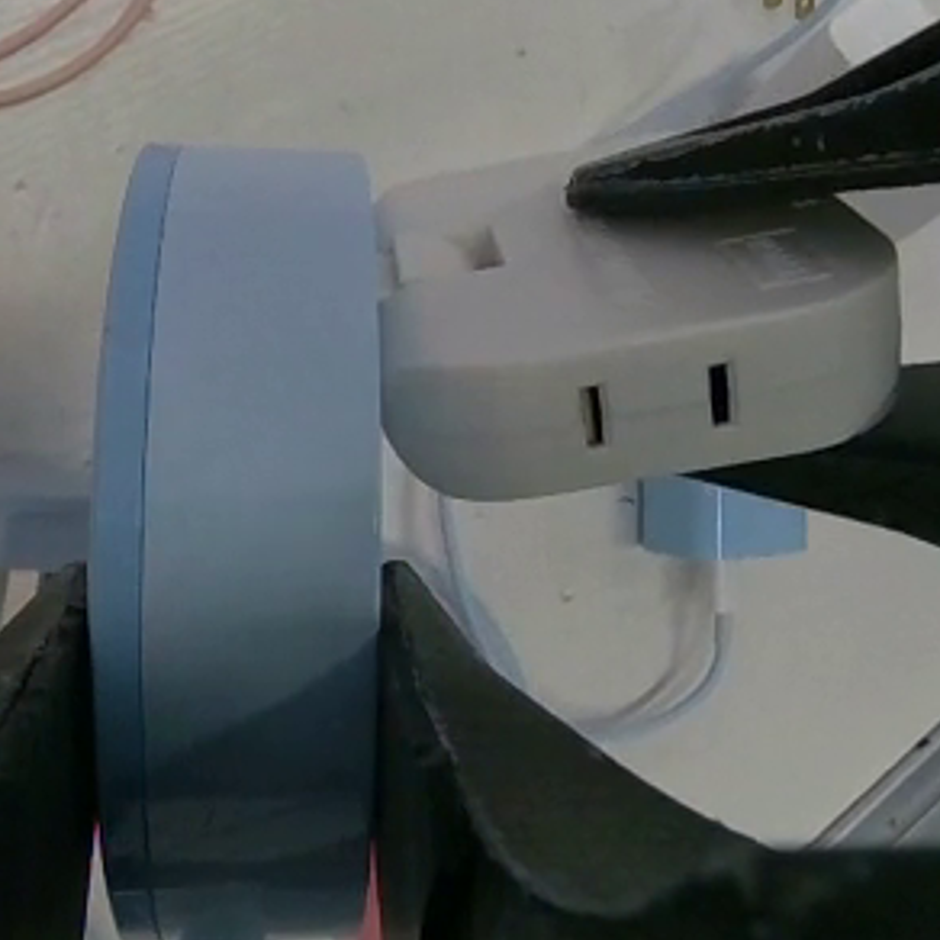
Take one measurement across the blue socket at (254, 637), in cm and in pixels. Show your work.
Real size ≈ 2.6 cm
Edges: (92, 632), (375, 641)
Apparent size = √((375 − 92)² + (641 − 632)²) = 283 px
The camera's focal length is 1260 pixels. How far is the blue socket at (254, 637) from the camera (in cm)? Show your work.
Depth = focal length × real size ÷ apparent size = 1260 × 2.6 ÷ 283 = 11.6 cm
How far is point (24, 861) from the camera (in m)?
0.080
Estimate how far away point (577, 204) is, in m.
0.148
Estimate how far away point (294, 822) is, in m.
0.121
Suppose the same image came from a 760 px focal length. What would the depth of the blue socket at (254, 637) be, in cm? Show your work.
Depth = focal length × real size ÷ apparent size = 760 × 2.6 ÷ 283 = 7.0 cm
